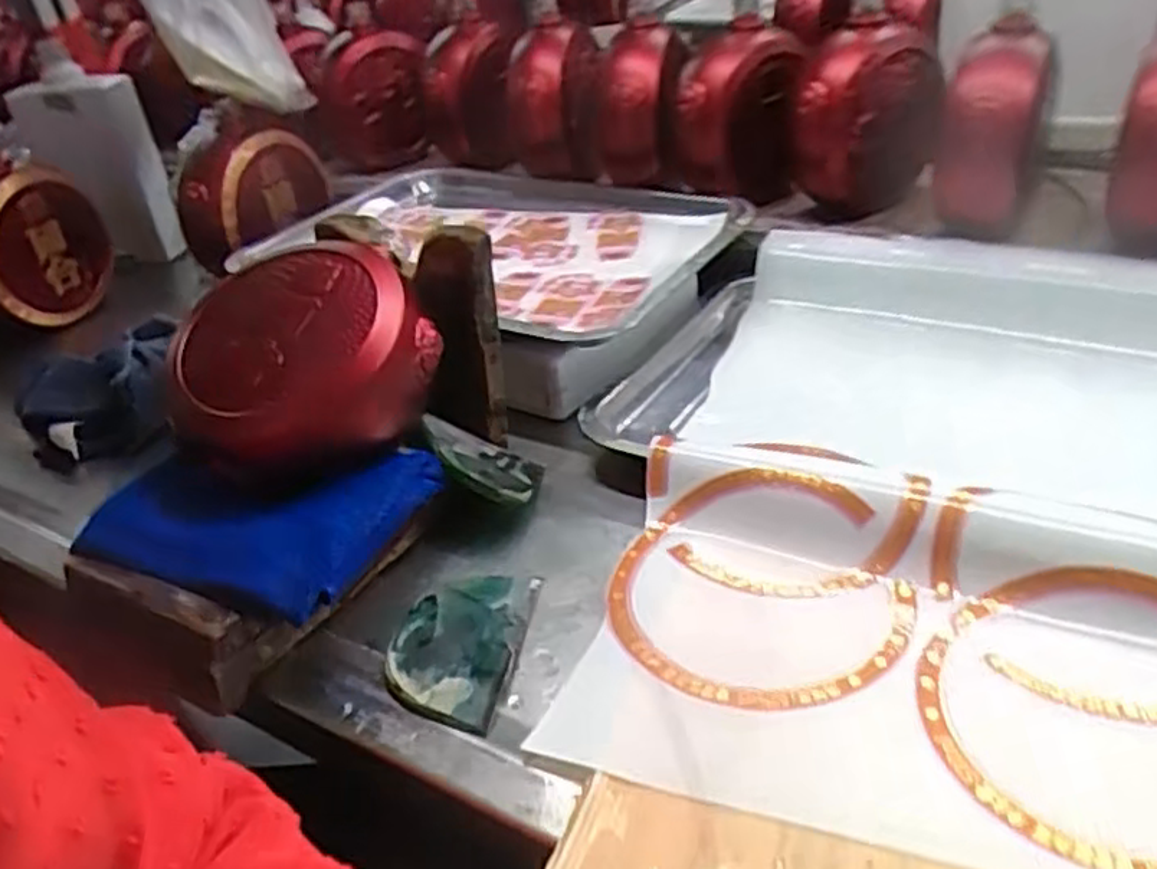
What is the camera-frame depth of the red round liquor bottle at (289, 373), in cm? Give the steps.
Edge pixels: (167, 354), (441, 354)
Physical size across the view ≈ 14.4 cm
Size in pixels = 441 − 167 = 274 px
Focal length ≈ 920 px
Distance from the camera = focal length × physical size ÷ size in pixels = 920 × 14.4 ÷ 274 = 48.4 cm
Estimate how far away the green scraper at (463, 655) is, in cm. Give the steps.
Edge pixels: (507, 575), (450, 726)
Physical size across the view ≈ 7.5 cm
Size in pixels = √((507 − 450)² + (726 − 575)²) = 161 px
Distance from the camera = focal length × physical size ÷ size in pixels = 920 × 7.5 ÷ 161 = 42.9 cm
